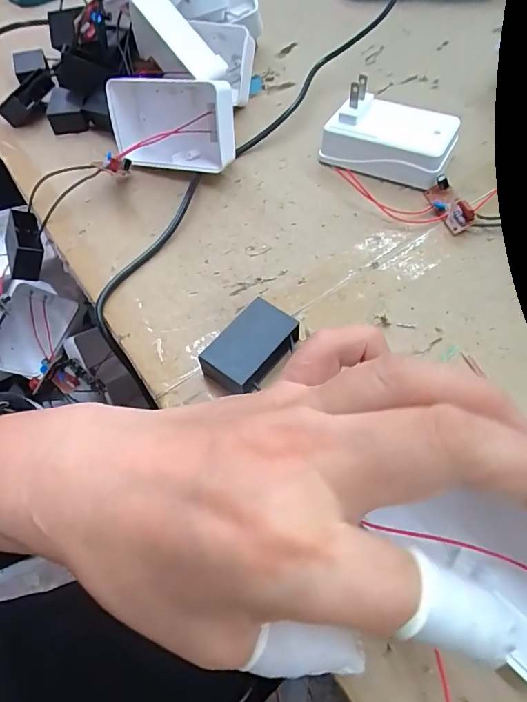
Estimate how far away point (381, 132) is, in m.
0.285
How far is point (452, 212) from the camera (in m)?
0.271
